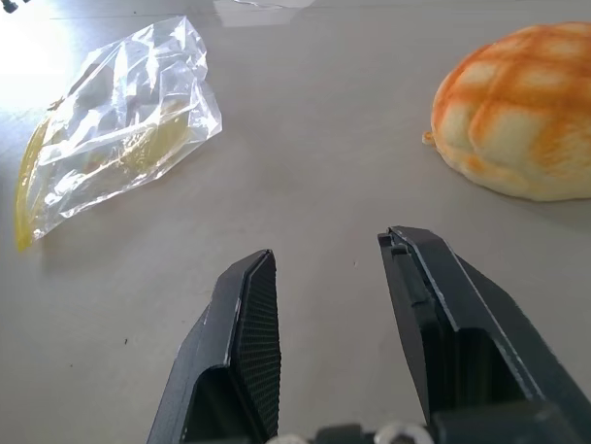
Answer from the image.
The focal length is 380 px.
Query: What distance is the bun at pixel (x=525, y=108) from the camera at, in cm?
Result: 13.6
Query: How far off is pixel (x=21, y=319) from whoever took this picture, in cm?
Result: 17.2
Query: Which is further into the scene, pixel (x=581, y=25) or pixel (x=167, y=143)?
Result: pixel (x=167, y=143)
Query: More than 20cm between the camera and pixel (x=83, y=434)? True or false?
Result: False
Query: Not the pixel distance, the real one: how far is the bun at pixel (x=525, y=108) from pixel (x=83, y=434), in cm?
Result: 19.3
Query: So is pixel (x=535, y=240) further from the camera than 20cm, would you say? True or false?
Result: False
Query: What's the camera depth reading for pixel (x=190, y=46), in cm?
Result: 28.4
